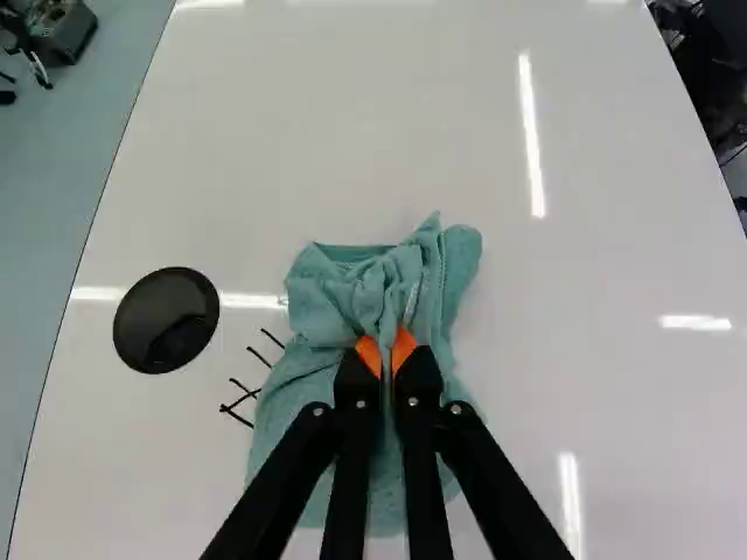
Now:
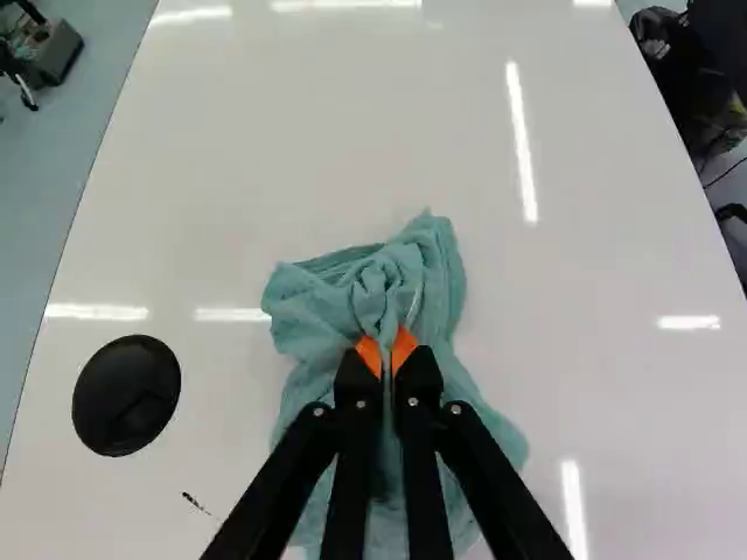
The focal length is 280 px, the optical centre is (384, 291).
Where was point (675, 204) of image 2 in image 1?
[688, 162]
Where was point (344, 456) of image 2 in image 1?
on the gripper
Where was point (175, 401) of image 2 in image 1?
[214, 325]
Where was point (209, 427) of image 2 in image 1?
[247, 348]
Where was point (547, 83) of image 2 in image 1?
[568, 48]
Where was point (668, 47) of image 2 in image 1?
[682, 37]
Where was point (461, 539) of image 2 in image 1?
hidden
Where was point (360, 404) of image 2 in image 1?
on the gripper
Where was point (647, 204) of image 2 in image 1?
[662, 160]
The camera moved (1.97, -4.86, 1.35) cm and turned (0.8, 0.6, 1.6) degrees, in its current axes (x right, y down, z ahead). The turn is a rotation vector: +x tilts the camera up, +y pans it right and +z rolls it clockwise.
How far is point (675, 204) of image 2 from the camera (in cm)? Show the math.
Same point in image 1: (688, 162)
Lens distortion: too large to triangulate
Estimated depth ≈ 24.6 cm
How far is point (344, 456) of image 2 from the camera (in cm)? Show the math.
Same point in image 1: it moves with the camera, so can't triangulate
Estimated depth ≈ 10.3 cm
